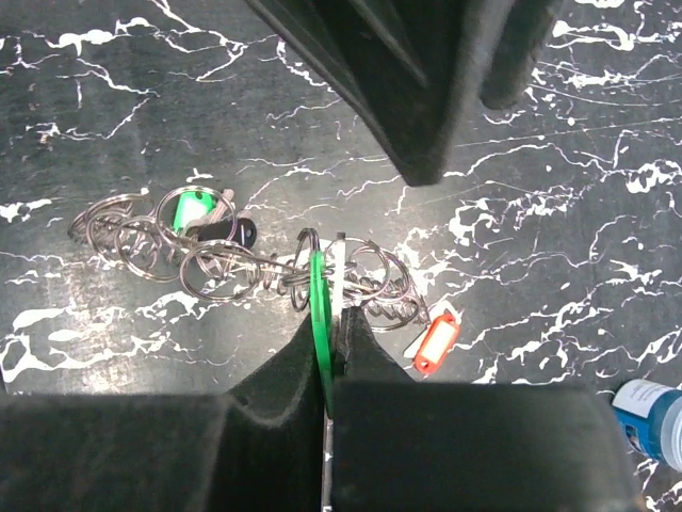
Which has the lower depth value, the point at (98, 259) or the point at (530, 166)?
the point at (98, 259)
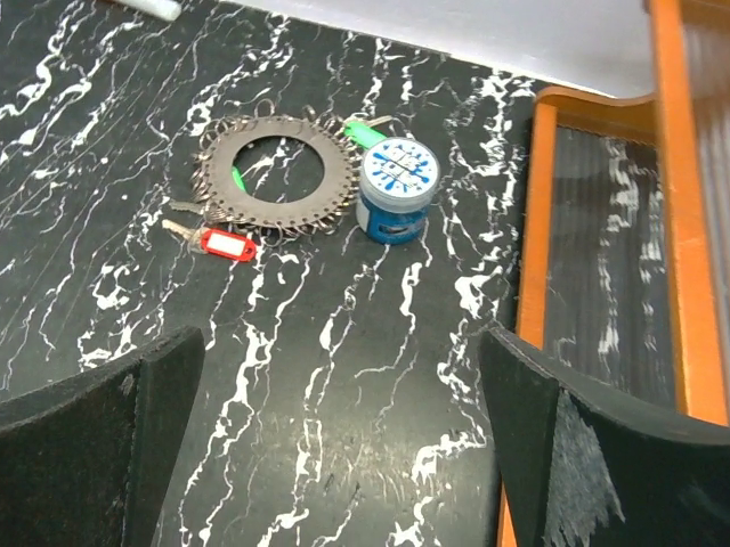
Which has the lower depth value, the point at (349, 383) or the point at (536, 168)?
the point at (349, 383)
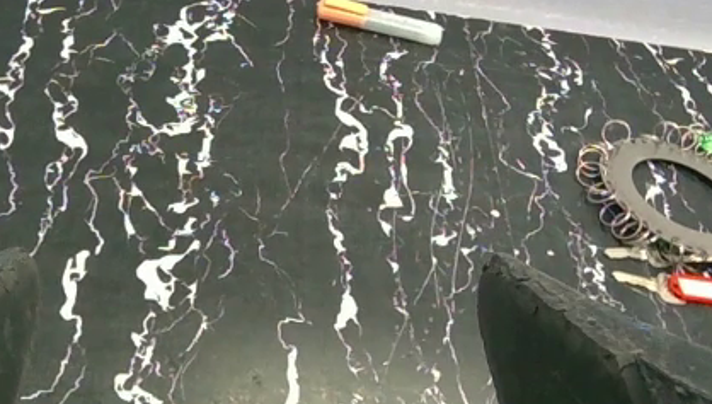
Which has the lower depth value, the point at (431, 104) or the point at (448, 253)?
the point at (448, 253)
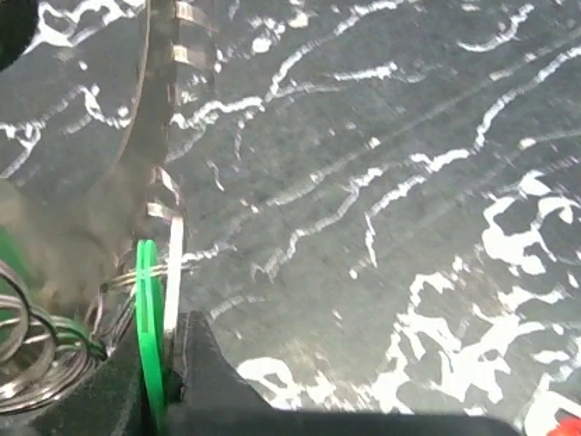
Which has the lower depth value, the point at (549, 404) or the point at (107, 96)?
the point at (549, 404)
